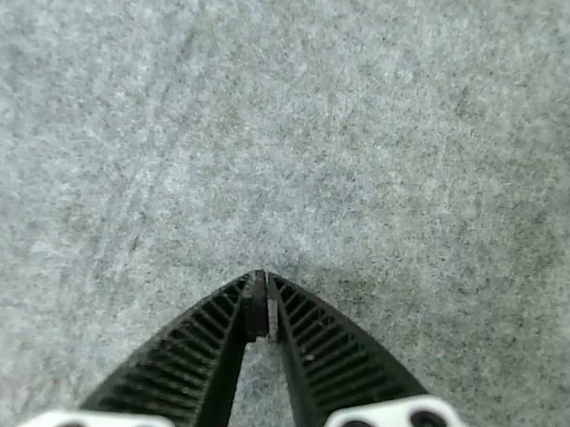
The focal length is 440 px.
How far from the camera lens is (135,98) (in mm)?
155

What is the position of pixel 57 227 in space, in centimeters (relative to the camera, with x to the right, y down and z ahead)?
(-7.8, 0.5, 15.3)

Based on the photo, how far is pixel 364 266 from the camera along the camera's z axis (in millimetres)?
146

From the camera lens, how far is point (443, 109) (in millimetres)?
148

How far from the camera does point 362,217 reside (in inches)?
5.80

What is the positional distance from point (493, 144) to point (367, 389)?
9.9cm

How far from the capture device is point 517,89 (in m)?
0.147

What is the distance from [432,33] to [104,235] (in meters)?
0.131

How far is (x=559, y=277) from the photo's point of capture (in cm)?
14.3

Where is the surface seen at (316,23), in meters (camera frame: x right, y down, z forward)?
(0.011, -0.065, 0.153)

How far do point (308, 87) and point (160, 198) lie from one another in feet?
0.208

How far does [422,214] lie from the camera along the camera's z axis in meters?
0.146

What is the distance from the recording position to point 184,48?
0.508 ft

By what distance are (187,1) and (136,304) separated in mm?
107

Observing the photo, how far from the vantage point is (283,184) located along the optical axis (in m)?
0.150

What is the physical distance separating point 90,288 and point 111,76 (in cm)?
7.4

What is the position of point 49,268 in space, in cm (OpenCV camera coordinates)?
(-8.1, 1.9, 15.3)

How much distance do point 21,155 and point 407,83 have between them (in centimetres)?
13.6
